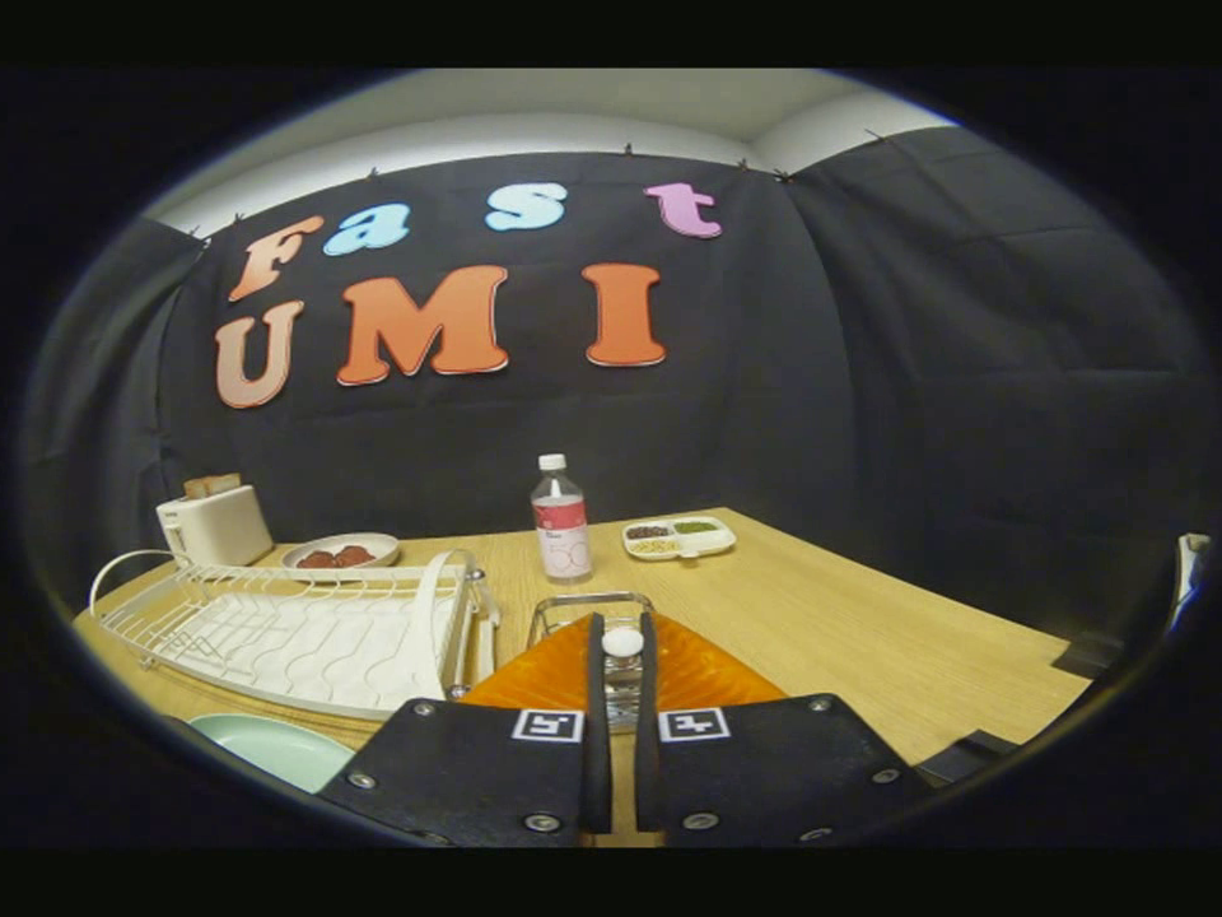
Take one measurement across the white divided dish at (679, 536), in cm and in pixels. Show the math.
Real size ≈ 16.0 cm
Opposite edges: (624, 541), (734, 535)
Size in the image = √((734 - 624)² + (541 - 535)²) = 110 px
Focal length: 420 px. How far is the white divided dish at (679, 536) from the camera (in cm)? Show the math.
Depth = focal length × real size / size in the image = 420 × 16.0 / 110 = 61.1 cm
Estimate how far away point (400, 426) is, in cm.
66.9
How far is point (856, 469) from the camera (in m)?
0.835
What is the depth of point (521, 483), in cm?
72.8
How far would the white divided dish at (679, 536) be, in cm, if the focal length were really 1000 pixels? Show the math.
Depth = focal length × real size / size in the image = 1000 × 16.0 / 110 = 145.5 cm
